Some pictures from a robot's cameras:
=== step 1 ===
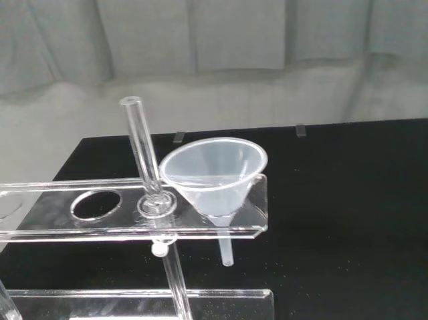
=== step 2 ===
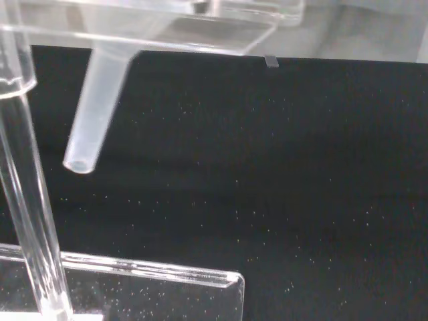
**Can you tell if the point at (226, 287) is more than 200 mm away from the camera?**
Yes

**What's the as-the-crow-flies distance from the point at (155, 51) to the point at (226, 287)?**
I get 444 mm.

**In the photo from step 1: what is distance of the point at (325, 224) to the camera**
584 mm.

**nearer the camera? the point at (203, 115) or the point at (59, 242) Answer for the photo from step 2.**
Pretty sure it's the point at (59, 242).

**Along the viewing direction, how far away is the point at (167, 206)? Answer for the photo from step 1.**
I'd say 361 mm.

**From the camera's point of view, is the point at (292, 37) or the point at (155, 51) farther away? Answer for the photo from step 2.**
The point at (292, 37), it's more distant.

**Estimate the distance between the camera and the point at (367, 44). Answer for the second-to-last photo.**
It's roughly 1082 mm from the lens.

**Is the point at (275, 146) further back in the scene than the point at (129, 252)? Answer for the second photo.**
Yes

